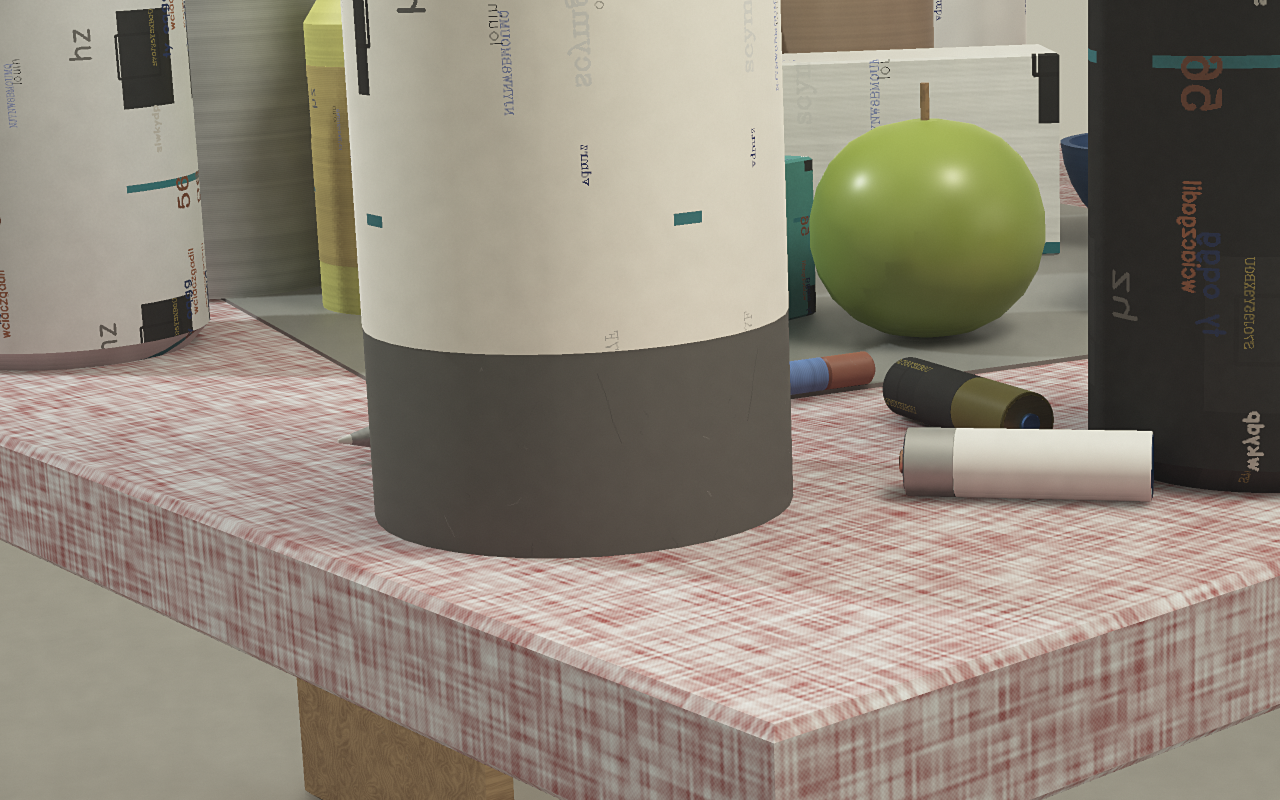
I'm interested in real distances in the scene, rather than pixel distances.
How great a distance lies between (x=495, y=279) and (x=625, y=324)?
2.6 centimetres

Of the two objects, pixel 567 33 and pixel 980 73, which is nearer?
pixel 567 33

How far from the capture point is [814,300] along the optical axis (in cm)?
68.7

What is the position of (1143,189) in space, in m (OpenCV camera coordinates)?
(0.102, -0.043, 0.467)

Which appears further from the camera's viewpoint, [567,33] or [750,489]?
[750,489]

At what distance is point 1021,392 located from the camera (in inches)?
20.00

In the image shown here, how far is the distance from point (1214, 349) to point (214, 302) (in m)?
0.394

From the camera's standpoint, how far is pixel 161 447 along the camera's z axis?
553mm

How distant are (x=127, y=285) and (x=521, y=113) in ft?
0.846

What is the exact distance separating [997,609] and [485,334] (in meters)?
0.110

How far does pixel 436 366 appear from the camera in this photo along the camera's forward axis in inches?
17.54

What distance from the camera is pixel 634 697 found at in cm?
37.5

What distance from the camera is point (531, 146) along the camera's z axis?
42.8 centimetres

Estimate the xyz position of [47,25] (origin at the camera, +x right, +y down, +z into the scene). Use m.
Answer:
(-0.162, -0.102, 0.631)

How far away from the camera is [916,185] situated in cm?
61.3

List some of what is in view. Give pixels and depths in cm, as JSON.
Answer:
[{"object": "battery", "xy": [1028, 463], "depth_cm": 46.7}]

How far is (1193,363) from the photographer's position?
0.466m

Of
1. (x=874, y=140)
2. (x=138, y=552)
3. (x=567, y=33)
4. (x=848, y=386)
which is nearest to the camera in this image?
(x=567, y=33)
